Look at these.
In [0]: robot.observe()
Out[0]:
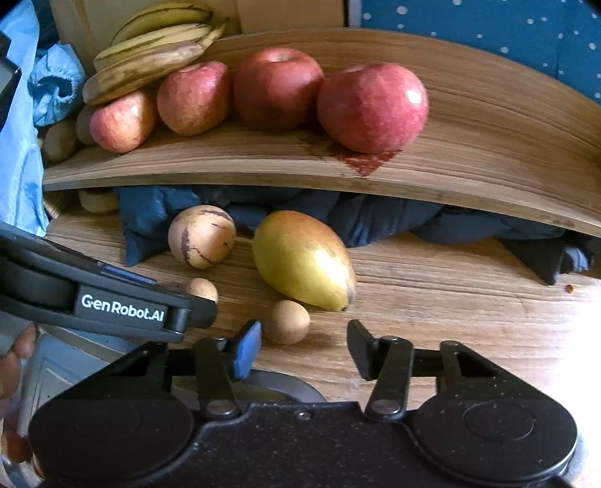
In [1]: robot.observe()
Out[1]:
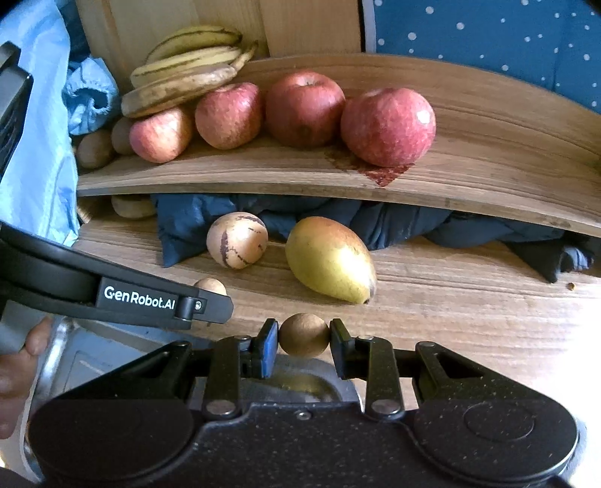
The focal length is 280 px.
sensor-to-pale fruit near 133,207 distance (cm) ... 28.8
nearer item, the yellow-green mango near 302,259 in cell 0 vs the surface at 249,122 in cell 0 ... yellow-green mango near 302,259 in cell 0
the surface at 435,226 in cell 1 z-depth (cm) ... 20.8
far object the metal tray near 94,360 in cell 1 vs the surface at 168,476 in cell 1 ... metal tray near 94,360 in cell 1
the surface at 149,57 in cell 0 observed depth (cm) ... 13.9
